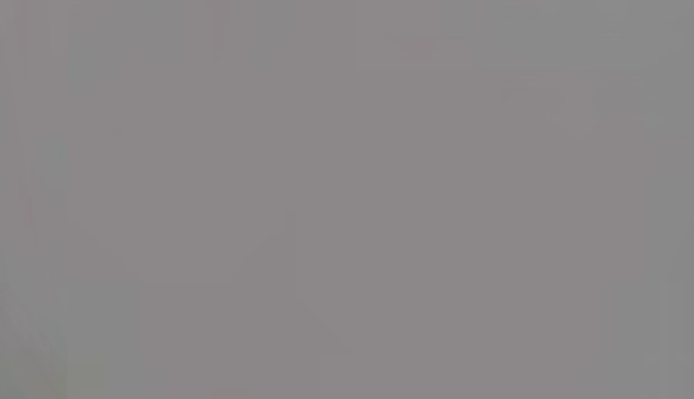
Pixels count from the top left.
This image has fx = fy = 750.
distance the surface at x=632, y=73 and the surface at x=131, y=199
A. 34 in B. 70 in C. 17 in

C

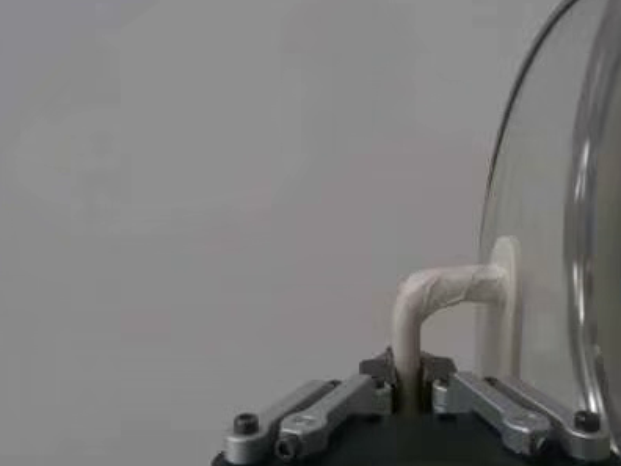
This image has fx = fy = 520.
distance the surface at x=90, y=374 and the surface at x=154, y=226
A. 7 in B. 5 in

A

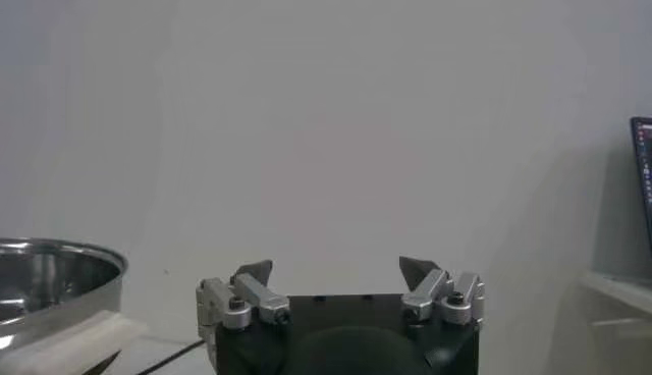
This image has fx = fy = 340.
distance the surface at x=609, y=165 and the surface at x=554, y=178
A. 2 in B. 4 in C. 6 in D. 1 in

B

